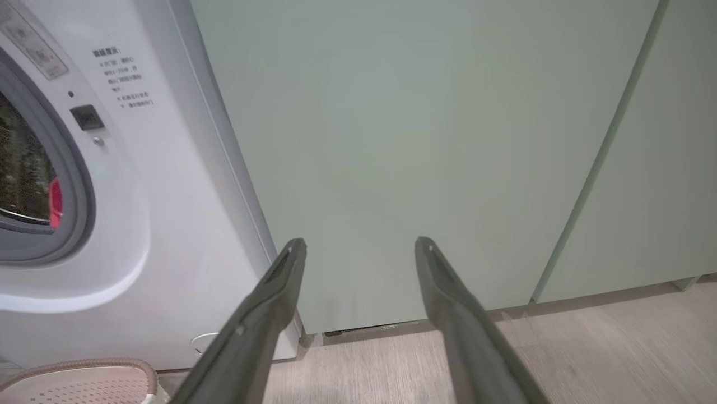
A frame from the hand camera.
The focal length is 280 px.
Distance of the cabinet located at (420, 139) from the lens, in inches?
11.9in
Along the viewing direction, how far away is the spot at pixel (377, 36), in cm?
23.9cm
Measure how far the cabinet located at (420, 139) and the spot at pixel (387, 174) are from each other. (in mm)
53mm
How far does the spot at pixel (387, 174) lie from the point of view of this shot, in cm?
32.3cm
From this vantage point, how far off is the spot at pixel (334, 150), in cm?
29.9cm
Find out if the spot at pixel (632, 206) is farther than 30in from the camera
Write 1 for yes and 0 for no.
0
